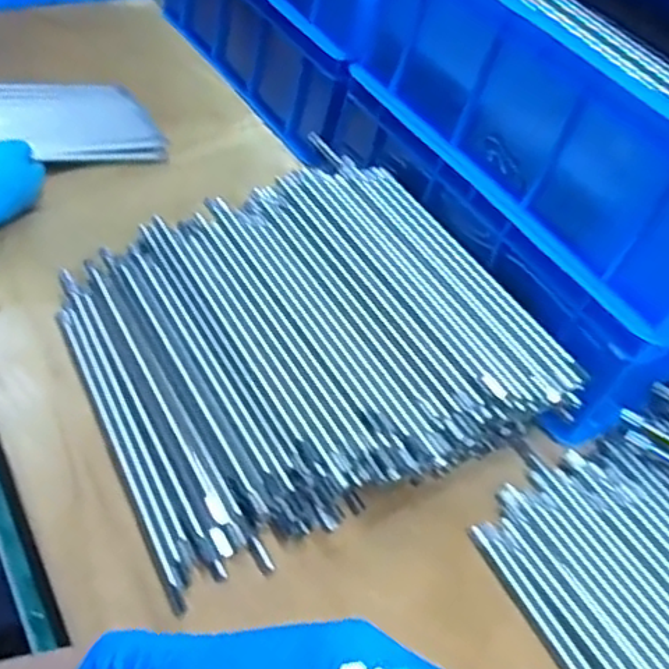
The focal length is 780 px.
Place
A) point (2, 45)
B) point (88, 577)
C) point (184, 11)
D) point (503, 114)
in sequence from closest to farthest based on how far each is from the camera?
point (88, 577), point (503, 114), point (2, 45), point (184, 11)

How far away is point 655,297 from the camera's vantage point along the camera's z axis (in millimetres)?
513

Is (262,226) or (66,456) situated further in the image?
(262,226)

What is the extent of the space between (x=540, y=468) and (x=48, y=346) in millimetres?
359

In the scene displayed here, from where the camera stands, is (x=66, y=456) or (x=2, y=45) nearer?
(x=66, y=456)

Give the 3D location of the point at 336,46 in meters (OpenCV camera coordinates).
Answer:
(-0.002, -0.254, 0.687)

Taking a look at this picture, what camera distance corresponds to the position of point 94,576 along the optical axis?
45.8 cm

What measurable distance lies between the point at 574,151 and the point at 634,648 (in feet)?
1.007

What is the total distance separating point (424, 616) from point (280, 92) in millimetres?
522

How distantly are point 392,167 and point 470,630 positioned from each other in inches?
14.86

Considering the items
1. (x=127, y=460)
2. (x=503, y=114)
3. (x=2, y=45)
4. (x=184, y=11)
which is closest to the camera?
(x=127, y=460)

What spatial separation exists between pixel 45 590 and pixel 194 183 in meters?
0.403

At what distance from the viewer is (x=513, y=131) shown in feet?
1.861

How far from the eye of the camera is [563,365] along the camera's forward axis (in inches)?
21.84

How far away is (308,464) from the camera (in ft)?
1.630

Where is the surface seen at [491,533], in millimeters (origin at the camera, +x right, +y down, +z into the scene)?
(96, 127, 542)

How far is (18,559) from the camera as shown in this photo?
446mm

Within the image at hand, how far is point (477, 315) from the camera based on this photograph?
56.0 centimetres

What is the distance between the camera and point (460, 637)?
0.486 meters

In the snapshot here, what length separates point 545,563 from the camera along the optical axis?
0.539 m

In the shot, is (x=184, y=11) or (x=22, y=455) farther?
(x=184, y=11)

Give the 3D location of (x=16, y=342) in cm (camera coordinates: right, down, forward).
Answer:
(-22.7, 0.5, 52.8)

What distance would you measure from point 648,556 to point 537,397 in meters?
0.127
